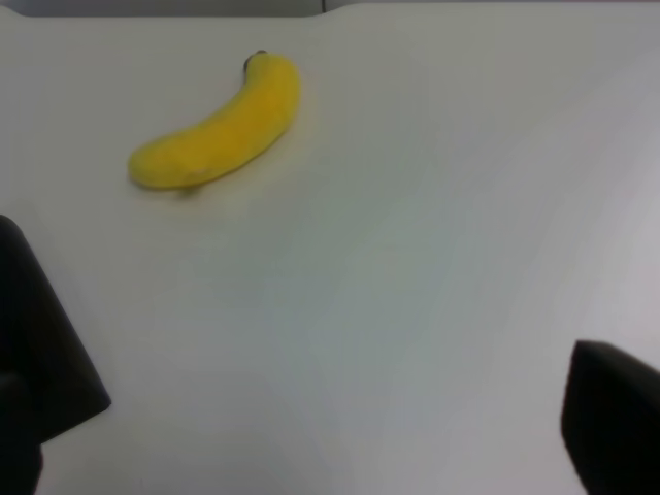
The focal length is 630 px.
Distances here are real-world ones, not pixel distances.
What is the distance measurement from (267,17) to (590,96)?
0.318 metres

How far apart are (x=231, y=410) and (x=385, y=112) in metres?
0.281

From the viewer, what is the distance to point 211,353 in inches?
16.20

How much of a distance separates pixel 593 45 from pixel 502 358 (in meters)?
0.328

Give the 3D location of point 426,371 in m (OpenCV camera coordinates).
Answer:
(0.056, 0.069, 0.394)

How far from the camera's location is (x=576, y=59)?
21.93 inches

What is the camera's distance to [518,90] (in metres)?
0.538

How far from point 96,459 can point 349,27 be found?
0.442m

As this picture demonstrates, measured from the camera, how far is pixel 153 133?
53.4 cm

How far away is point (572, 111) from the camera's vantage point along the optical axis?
0.518 metres

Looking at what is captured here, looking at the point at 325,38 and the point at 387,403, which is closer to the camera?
the point at 387,403

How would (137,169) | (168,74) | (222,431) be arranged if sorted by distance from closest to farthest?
(222,431), (137,169), (168,74)

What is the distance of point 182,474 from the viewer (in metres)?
0.368

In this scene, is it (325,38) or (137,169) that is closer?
(137,169)

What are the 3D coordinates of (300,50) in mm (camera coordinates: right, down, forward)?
(-33, -197, 594)

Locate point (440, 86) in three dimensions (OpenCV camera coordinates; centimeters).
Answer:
(9.0, -15.1, 54.8)

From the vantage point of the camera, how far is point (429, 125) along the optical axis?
52.1 centimetres

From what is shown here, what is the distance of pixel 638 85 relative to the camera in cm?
53.1

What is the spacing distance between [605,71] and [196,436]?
0.442m

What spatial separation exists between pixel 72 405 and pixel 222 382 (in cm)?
8.8

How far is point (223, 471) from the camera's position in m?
0.368

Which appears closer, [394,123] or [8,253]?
[8,253]

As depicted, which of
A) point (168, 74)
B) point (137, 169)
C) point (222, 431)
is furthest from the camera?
point (168, 74)
